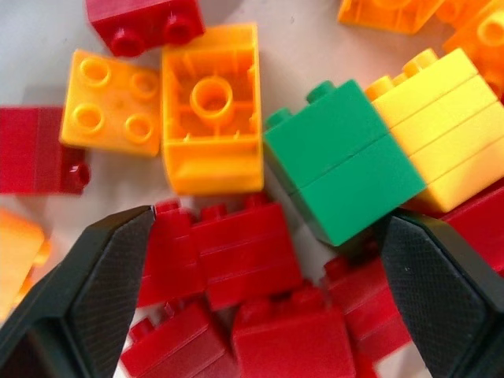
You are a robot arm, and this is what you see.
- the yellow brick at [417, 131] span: 2.9 cm
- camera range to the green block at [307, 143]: 8.7 cm
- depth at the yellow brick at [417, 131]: 8.8 cm
